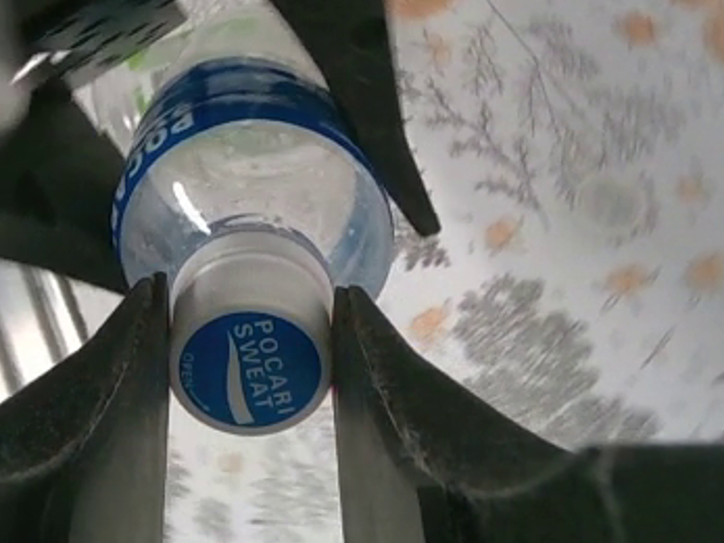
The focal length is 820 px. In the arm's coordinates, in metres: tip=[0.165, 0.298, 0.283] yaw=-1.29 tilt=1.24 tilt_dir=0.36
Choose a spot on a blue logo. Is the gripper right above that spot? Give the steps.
Blue logo: at (251, 368)
Where the gripper would land: (257, 298)
Error right in the image ~ 0.000 m
Error up in the image ~ -0.014 m
Image right, in the arm's axes = (cos(yaw), sin(yaw)) = (cos(-1.29), sin(-1.29)) = (0.277, -0.961)
Image up, in the arm's axes = (-sin(yaw), cos(yaw)) = (0.961, 0.277)
Move = error right * image right + error up * image up = 0.000 * (0.277, -0.961) + (-0.014) * (0.961, 0.277) = (-0.013, -0.004) m
Target = tip + move = (0.165, 0.298) + (-0.013, -0.004) = (0.152, 0.294) m
Length of the move = sqrt((-0.013)**2 + (-0.004)**2) = 0.014 m
Lined up (within 0.02 m)? 0.014 < 0.02, so yes
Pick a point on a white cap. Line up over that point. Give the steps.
White cap: at (251, 295)
Where the gripper would land: (257, 298)
Error right in the image ~ 0.001 m
Error up in the image ~ -0.002 m
Image right, in the arm's axes = (cos(yaw), sin(yaw)) = (cos(-1.29), sin(-1.29)) = (0.277, -0.961)
Image up, in the arm's axes = (-sin(yaw), cos(yaw)) = (0.961, 0.277)
Move = error right * image right + error up * image up = 0.001 * (0.277, -0.961) + (-0.002) * (0.961, 0.277) = (-0.002, -0.002) m
Target = tip + move = (0.165, 0.298) + (-0.002, -0.002) = (0.163, 0.296) m
Length of the move = sqrt((-0.002)**2 + (-0.002)**2) = 0.003 m
Already lined up (within 0.02 m)? 0.003 < 0.02, so yes
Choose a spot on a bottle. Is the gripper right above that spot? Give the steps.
Bottle: at (251, 201)
Where the gripper would land: (257, 298)
Error right in the image ~ -0.005 m
Error up in the image ~ 0.023 m
Image right, in the arm's axes = (cos(yaw), sin(yaw)) = (cos(-1.29), sin(-1.29)) = (0.277, -0.961)
Image up, in the arm's axes = (-sin(yaw), cos(yaw)) = (0.961, 0.277)
Move = error right * image right + error up * image up = -0.005 * (0.277, -0.961) + 0.023 * (0.961, 0.277) = (0.021, 0.011) m
Target = tip + move = (0.165, 0.298) + (0.021, 0.011) = (0.186, 0.309) m
Length of the move = sqrt(0.021**2 + 0.011**2) = 0.024 m
Lined up (within 0.02 m)? 0.024 >= 0.02, so no
